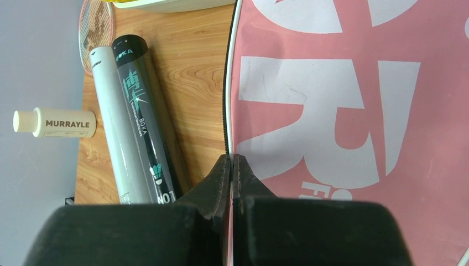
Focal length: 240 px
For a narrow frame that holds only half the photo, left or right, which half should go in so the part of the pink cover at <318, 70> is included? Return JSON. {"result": "right"}
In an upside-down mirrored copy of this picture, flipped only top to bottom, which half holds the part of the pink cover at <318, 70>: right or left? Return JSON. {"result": "right"}
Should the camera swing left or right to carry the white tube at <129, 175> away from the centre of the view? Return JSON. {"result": "right"}
